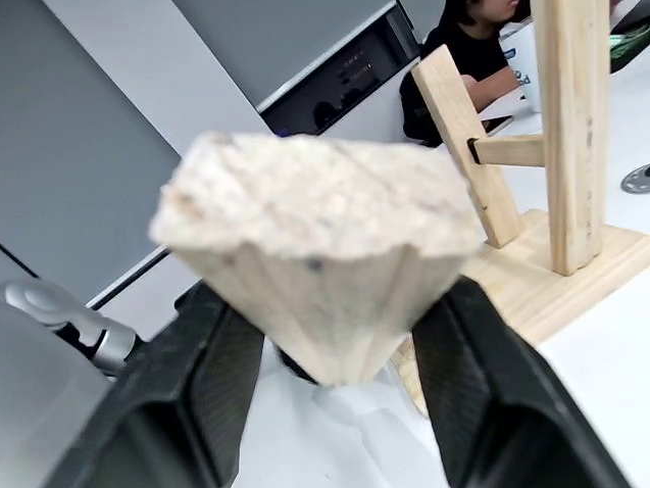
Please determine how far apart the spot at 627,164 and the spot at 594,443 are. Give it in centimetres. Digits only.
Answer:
47.3
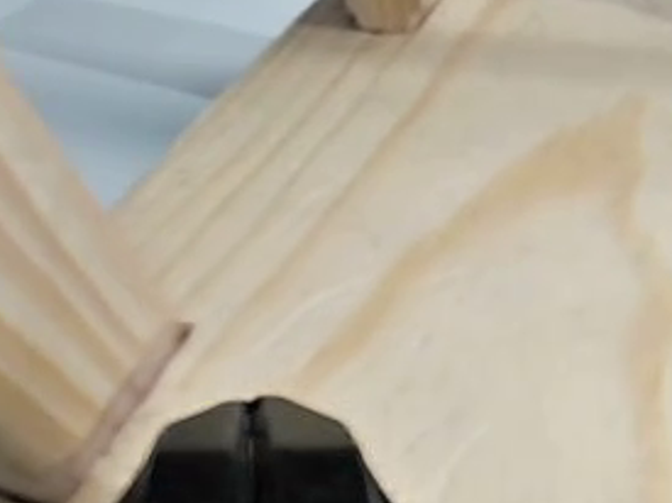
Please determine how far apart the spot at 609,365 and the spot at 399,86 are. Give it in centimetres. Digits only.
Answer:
8.6
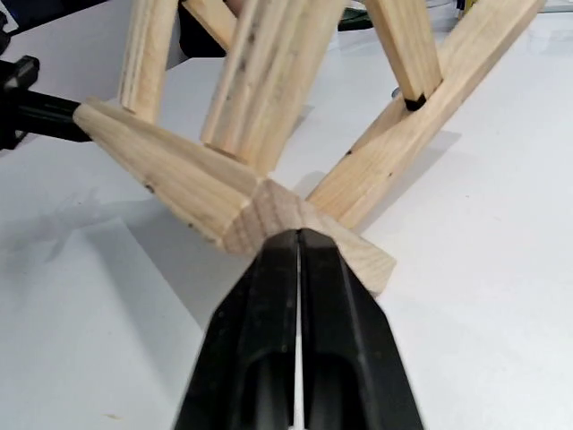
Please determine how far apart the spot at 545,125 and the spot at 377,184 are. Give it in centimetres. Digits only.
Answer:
21.9
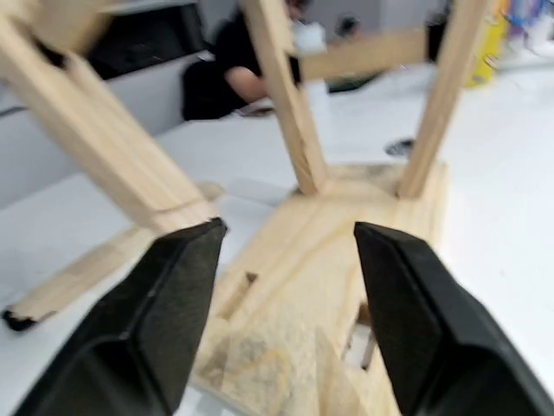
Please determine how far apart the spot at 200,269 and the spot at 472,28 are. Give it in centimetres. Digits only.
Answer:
19.1
